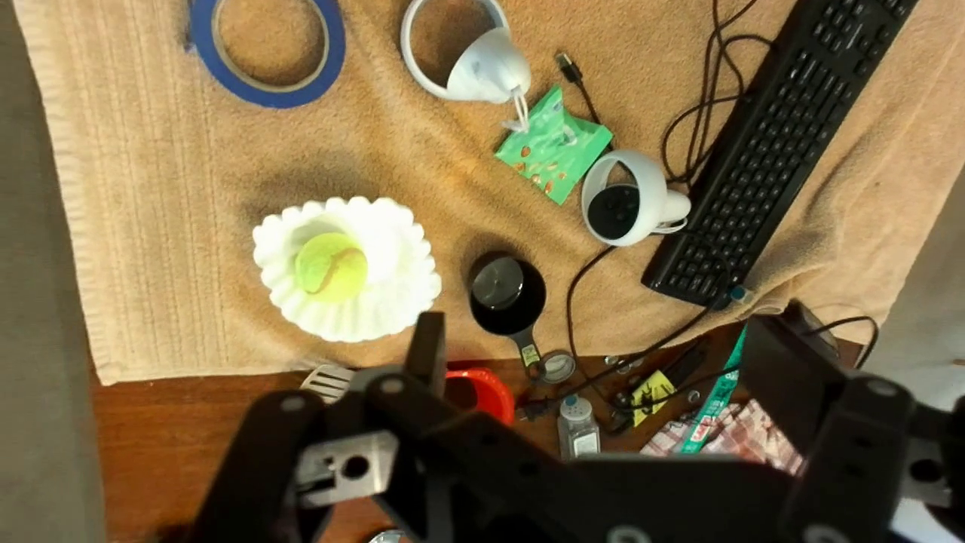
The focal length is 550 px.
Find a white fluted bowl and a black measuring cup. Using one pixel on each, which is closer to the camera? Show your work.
White fluted bowl: at (373, 315), depth ≈ 53.5 cm
Black measuring cup: at (507, 285), depth ≈ 59.7 cm
Depths: 53.5 < 59.7
Answer: white fluted bowl
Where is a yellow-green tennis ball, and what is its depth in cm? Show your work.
Location: (329, 261)
Edges: (295, 268), (366, 268)
Size in the image = 366 − 295 = 71 px
Physical size ≈ 6.0 cm
Distance = focal length × physical size ÷ size in the image = 550 × 6.0 ÷ 71 = 46.5 cm
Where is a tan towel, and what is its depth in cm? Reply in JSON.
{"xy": [185, 161], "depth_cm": 45.7}
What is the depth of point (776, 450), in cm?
82.5
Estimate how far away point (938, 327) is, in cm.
231.9
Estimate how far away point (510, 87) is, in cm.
39.3
